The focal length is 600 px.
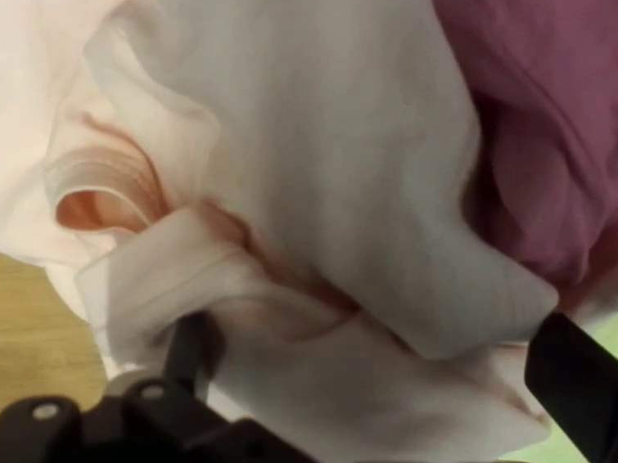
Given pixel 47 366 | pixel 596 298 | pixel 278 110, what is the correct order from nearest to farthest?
pixel 278 110 < pixel 596 298 < pixel 47 366

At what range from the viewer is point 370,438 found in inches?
6.47

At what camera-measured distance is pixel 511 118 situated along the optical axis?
0.148 meters

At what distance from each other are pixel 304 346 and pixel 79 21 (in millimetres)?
138

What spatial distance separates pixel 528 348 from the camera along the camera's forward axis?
0.168 meters

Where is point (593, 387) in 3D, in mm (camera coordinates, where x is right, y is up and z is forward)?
(61, -34, 135)

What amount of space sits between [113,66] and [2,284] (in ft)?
0.486

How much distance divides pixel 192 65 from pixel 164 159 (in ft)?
0.153

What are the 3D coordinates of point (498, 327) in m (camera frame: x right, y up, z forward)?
(0.047, -0.024, 0.153)

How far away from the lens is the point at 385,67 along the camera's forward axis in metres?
0.138

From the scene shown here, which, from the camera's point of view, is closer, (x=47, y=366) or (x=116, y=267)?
(x=116, y=267)

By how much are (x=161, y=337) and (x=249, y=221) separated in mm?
38

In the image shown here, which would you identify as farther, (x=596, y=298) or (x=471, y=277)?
(x=596, y=298)

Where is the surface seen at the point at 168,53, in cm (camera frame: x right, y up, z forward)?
(-3.5, 4.5, 15.0)

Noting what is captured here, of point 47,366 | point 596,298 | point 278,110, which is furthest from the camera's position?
point 47,366

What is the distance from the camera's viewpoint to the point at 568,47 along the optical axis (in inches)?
5.86

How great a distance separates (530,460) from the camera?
25.5 cm

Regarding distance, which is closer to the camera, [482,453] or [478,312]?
[478,312]

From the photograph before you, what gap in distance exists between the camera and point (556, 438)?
24.1 centimetres

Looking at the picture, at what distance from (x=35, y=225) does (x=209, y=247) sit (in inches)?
4.46

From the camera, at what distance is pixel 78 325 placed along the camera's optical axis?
0.275 m

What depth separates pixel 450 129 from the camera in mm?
140
